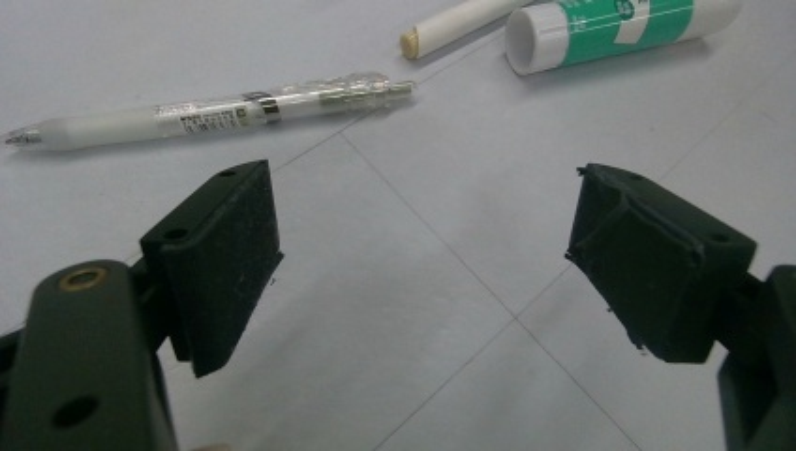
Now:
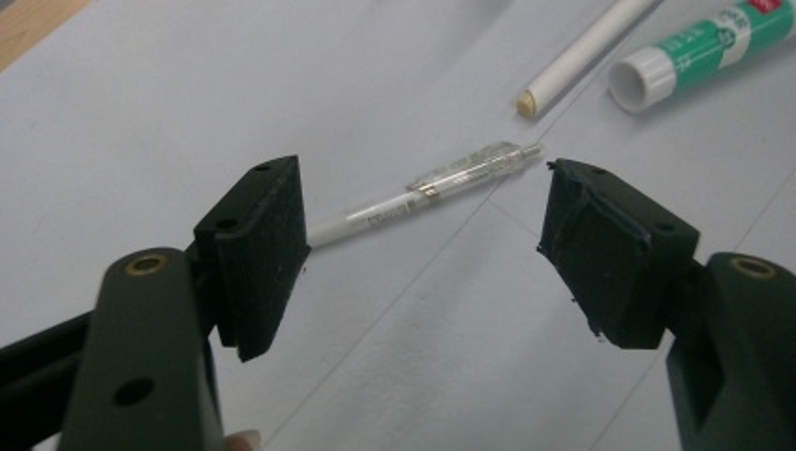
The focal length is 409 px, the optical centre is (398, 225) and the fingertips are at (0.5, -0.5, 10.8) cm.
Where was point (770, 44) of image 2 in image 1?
[666, 37]
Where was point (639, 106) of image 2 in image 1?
[528, 67]
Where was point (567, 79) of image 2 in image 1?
[461, 31]
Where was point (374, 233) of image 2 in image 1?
[192, 144]
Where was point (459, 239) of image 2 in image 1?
[294, 166]
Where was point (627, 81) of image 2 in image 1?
[520, 35]
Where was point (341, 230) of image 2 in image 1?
[145, 129]
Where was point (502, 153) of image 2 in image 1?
[365, 81]
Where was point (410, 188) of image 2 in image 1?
[248, 97]
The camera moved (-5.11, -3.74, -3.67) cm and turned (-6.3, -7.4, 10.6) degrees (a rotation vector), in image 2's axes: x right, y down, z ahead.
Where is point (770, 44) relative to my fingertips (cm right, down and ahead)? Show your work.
Match in image 1: (666, 37)
Lens distortion: small
Without the rotation = (666, 37) rotated by (6.3, 7.4, -10.6) degrees = (720, -104)
Parallax in y = -104 - 44 = -148 px
Pixels from centre = -104 - 225 = -329 px
Depth = (focal length * move down - pixels from centre * move ahead) / parallax = (409 * (-3.74) - (-329) * (-3.67)) / (-148) = (-1529.66 - 1207.43) / (-148) = -2737.09 / (-148) = 18.5 cm
Right of the camera ~ 17.0 cm
Down from the camera ~ -8.3 cm
Offset = (right, down, depth) - fingertips = (17.0, -8.3, 18.5) - (0.5, -0.5, 10.8) = (16.5, -7.8, 7.7) cm
Between the fingers? no
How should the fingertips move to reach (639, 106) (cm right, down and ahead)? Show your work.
Match in image 1: (528, 67)
Lens distortion: small
Without the rotation = (528, 67) rotated by (6.3, 7.4, -10.6) degrees = (558, -26)
Parallax in y = -26 - 106 = -132 px
Pixels from centre = -26 - 225 = -251 px
Depth = (focal length * move down - pixels from centre * move ahead) / parallax = (409 * (-3.74) - (-251) * (-3.67)) / (-132) = (-1529.66 - 921.17) / (-132) = -2450.83 / (-132) = 18.6 cm
Right of the camera ~ 11.1 cm
Down from the camera ~ -5.5 cm
Offset = (right, down, depth) - fingertips = (11.1, -5.5, 18.6) - (0.5, -0.5, 10.8) = (10.6, -5.0, 7.8) cm
Between the fingers? no
